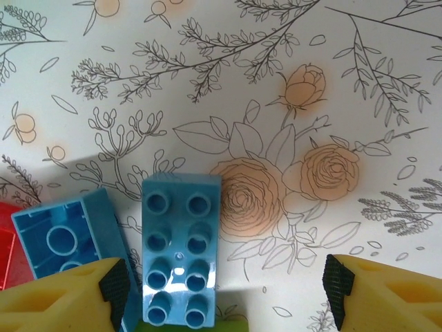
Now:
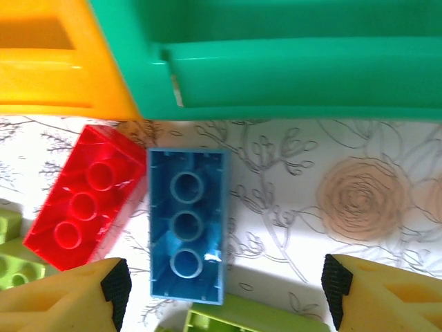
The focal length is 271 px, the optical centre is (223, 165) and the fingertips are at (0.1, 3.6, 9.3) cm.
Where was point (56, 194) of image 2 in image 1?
out of view
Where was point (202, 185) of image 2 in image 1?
[74, 234]
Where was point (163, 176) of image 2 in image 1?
[39, 235]
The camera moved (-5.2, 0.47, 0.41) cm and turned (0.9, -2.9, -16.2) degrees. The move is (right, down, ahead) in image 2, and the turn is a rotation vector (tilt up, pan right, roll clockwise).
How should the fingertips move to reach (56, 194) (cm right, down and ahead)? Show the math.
Same point in image 1: out of view, so can't triangulate
Estimated depth ≈ 12.0 cm
Right of the camera = (x − centre x) × depth / focal length = (56 − 223) × 12.0 / 271 = -7.4 cm
Down from the camera = (y − centre y) × depth / focal length = (194 − 165) × 12.0 / 271 = 1.3 cm
From the fingertips = (right, down, depth) − fingertips = (-7.4, 1.3, 12.0) − (0.1, 3.6, 9.3) = (-7.5, -2.3, 2.7) cm
Between the fingers? no
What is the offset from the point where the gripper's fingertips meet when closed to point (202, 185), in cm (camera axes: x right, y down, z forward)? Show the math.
Same point in image 1: (74, 234)
Lens distortion: small
Corrected for the turn = (74, 234) rotated by (-0.9, 2.9, 16.2) degrees = (77, 195)
Parallax in x = 77 − 202 = -125 px
Pixels from centre = 77 − 223 = -146 px
Depth = (focal length × move right − pixels from centre × move ahead) / parallax = (271 × (-5.2) − (-146) × 0.41) / (-125) = (-1409.2 − (-59.86)) / (-125) = -1349.34 / (-125) = 10.8 cm
Right of the camera = (x − centre x) × depth / focal length = (202 − 223) × 10.8 / 271 = -0.8 cm
Down from the camera = (y − centre y) × depth / focal length = (185 − 165) × 10.8 / 271 = 0.8 cm
From the fingertips = (right, down, depth) − fingertips = (-0.8, 0.8, 10.8) − (0.1, 3.6, 9.3) = (-0.9, -2.8, 1.5) cm
Between the fingers? no
